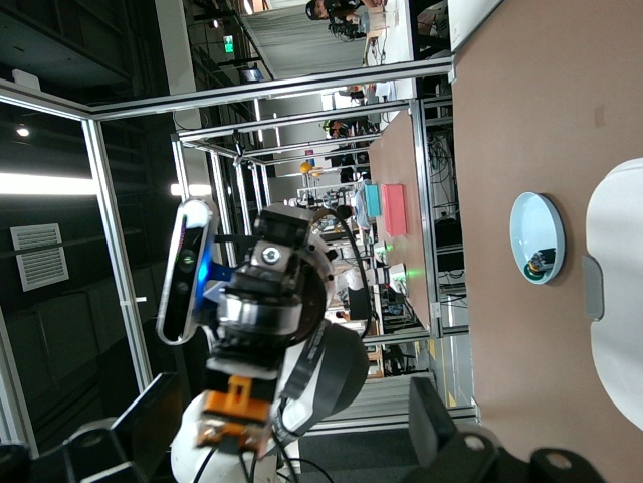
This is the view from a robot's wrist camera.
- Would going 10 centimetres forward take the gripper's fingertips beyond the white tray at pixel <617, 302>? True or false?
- false
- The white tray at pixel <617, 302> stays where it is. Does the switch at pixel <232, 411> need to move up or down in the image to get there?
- up
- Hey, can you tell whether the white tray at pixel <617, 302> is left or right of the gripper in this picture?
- right
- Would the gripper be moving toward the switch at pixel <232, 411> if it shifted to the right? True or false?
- false
